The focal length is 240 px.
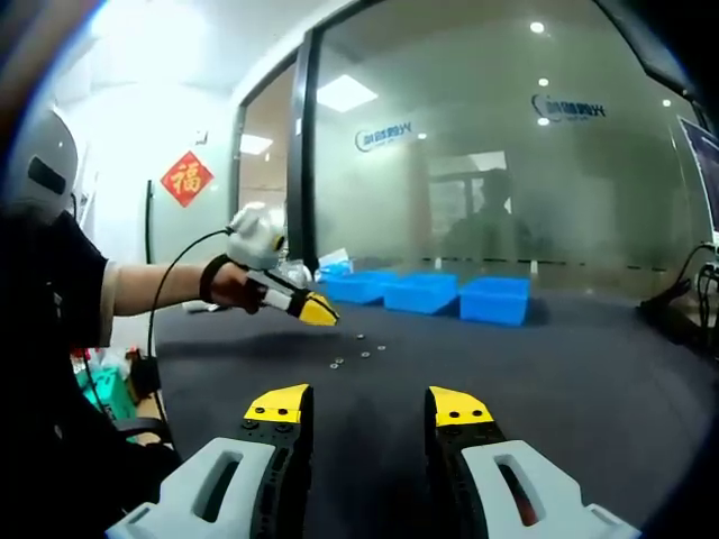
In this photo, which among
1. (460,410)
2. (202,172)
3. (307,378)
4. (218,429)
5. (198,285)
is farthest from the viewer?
(202,172)

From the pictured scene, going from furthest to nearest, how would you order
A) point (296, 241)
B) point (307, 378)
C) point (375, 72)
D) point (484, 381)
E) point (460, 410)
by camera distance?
point (296, 241), point (375, 72), point (307, 378), point (484, 381), point (460, 410)

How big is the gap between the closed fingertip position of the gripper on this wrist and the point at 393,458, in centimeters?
6.3

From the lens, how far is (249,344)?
0.312 meters

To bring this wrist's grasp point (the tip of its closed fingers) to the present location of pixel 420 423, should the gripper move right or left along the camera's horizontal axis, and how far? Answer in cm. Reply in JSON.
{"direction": "right", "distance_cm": 2.7}

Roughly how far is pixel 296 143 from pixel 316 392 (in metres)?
1.106

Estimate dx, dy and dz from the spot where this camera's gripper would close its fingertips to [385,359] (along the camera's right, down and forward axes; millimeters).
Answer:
(7, 42, 139)

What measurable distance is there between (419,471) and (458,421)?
72 mm

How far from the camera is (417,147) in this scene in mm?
678

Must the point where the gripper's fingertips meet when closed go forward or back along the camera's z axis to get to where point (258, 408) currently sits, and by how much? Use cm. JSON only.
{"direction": "back", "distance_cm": 5.0}

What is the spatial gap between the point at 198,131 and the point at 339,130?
1.374 metres

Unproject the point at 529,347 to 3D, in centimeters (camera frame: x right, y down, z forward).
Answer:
(20.4, 9.1, 24.6)

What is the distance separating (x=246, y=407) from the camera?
0.555 feet

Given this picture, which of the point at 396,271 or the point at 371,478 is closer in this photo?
the point at 371,478

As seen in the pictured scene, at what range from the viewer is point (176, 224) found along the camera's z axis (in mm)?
1257

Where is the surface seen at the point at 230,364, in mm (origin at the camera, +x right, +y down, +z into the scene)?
(-174, 109, 246)

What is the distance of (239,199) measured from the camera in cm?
161.5

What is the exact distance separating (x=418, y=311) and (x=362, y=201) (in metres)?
0.550

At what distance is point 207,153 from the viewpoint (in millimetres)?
1333

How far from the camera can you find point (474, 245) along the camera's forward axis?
0.628 metres

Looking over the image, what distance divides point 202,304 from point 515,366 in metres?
0.639

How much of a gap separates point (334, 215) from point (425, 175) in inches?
16.48

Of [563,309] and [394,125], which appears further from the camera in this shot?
[394,125]

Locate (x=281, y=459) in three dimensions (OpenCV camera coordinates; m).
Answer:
(-0.026, 0.054, 0.051)

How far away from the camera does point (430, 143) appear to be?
648 millimetres

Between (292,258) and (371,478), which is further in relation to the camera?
(292,258)

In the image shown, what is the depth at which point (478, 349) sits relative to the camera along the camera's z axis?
26.6 centimetres
